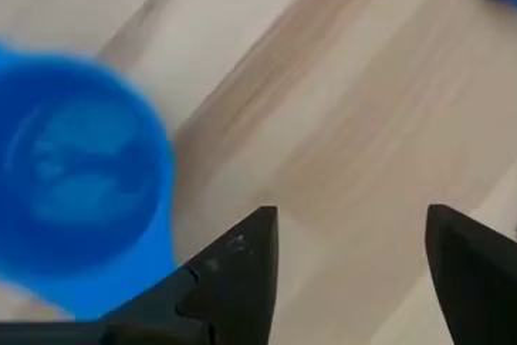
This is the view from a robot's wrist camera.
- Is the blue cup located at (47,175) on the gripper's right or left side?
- Left.
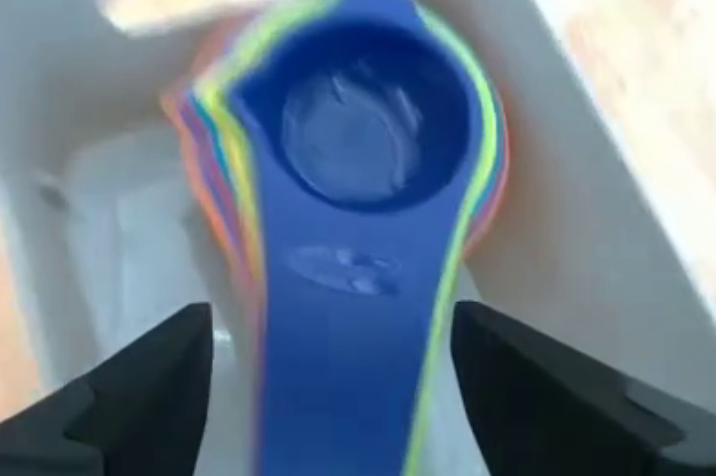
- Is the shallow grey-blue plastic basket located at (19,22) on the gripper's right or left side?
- Left.
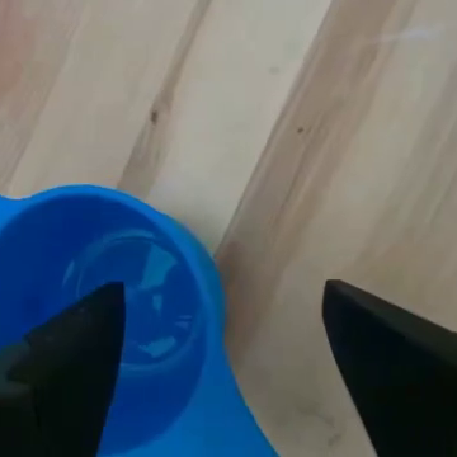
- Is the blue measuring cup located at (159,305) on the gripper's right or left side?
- Left.
